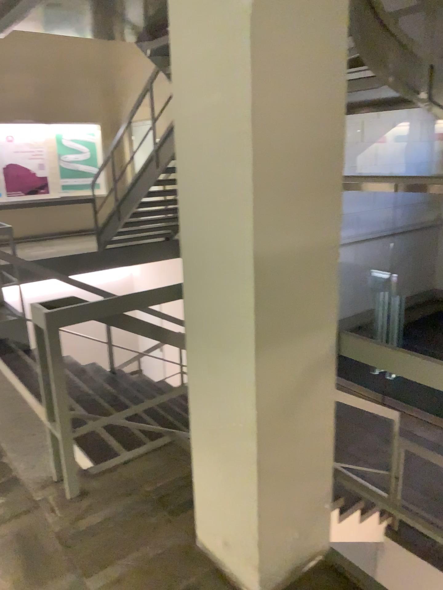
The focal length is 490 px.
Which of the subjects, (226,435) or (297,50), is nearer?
(297,50)

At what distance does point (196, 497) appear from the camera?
71.3 inches

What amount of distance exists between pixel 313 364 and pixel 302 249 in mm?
393

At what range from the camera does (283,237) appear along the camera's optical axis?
145 centimetres

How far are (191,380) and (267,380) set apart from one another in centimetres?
32

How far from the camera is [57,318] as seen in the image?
82.4 inches

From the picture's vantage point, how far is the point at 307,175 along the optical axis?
1.43 m

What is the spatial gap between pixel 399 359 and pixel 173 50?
1158 millimetres

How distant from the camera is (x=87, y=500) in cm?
222

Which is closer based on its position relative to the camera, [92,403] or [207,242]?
[207,242]

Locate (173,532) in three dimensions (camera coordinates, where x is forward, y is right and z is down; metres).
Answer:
(2.01, -0.19, 1.00)

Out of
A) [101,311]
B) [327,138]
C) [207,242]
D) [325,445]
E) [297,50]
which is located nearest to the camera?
[297,50]

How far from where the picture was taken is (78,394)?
3982 mm

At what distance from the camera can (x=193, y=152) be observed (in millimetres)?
1490

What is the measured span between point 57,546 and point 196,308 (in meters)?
1.17

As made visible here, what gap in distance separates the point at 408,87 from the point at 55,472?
344 cm

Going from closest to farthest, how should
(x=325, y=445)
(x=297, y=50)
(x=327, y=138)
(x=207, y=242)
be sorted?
(x=297, y=50), (x=327, y=138), (x=207, y=242), (x=325, y=445)

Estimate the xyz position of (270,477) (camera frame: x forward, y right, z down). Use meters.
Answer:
(1.58, 0.16, 0.61)

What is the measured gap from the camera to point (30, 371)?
395 cm

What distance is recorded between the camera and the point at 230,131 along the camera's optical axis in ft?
4.41

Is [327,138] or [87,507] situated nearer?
[327,138]

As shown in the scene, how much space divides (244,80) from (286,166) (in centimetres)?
26

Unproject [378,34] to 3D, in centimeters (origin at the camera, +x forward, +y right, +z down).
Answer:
(345, 111, -179)
